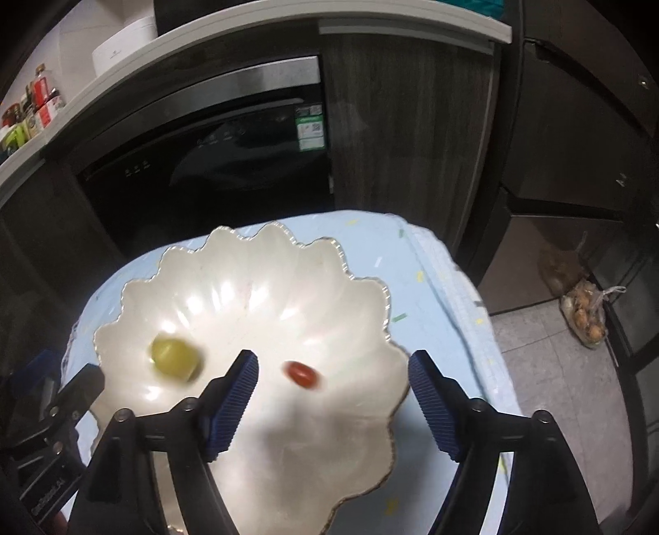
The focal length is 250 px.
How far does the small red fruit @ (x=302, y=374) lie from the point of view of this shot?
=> 19.2 cm.
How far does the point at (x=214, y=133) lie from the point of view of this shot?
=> 35.6 cm.
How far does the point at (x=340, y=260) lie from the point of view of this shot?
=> 20.7 cm.
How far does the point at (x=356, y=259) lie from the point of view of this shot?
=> 28.5 cm.
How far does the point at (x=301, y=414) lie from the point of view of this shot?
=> 18.3 cm.
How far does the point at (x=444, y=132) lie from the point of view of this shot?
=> 38.9 cm.
